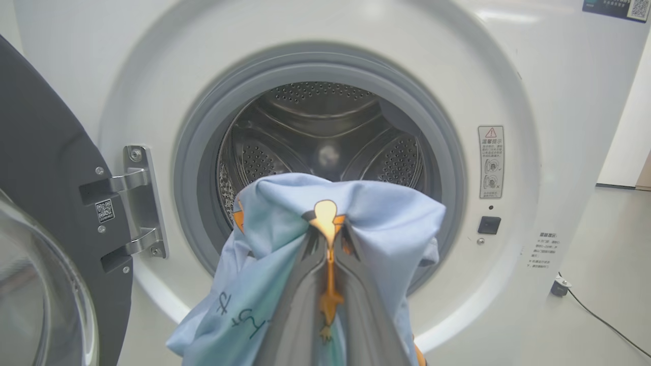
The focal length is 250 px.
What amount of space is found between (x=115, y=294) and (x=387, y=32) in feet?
1.204

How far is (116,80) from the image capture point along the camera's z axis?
0.235 metres

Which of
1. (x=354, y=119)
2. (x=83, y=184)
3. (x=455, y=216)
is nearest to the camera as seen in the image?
(x=83, y=184)

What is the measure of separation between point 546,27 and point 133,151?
41.2 cm

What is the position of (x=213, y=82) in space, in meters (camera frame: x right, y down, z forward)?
(-0.107, -0.110, 0.237)

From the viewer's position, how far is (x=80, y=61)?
0.755ft

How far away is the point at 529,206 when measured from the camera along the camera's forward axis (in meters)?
0.265

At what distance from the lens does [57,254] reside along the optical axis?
197 mm

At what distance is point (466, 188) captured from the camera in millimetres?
274

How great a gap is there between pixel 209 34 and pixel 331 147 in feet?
1.228

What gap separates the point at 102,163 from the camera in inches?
8.80

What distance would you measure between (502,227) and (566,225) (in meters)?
0.063

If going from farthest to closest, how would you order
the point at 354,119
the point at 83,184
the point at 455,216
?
the point at 354,119 > the point at 455,216 > the point at 83,184

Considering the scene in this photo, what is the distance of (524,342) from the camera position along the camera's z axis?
0.323 m

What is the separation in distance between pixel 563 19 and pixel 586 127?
10.4cm

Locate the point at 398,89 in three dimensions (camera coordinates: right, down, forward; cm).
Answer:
(7.1, -10.2, 23.7)

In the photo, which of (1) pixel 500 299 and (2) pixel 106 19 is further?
(1) pixel 500 299

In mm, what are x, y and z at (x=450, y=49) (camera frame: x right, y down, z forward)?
(115, -135, 224)

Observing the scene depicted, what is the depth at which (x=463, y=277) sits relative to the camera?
0.309m

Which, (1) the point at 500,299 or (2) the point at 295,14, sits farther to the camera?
(1) the point at 500,299

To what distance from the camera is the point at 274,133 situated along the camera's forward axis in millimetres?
585

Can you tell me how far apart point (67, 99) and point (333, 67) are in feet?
0.885
